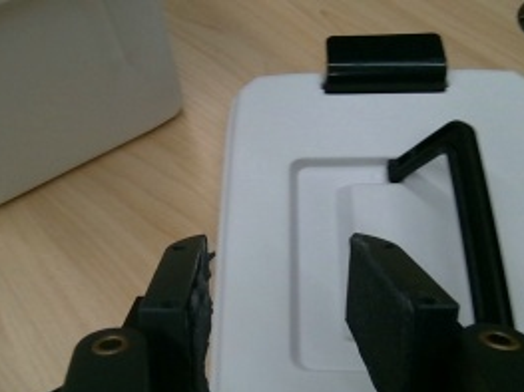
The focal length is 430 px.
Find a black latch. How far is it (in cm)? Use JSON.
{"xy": [387, 60], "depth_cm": 23.3}
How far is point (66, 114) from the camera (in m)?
0.231
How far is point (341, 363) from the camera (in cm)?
19.9
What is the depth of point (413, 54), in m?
0.232
